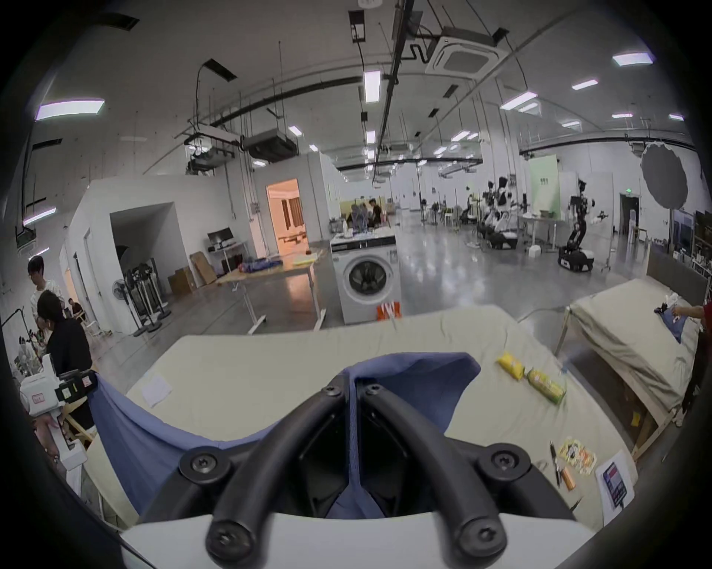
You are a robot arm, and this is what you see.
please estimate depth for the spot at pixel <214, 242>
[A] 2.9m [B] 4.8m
B

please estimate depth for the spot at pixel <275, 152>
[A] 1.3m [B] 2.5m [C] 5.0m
C

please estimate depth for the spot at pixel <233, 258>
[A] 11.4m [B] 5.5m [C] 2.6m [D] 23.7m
B

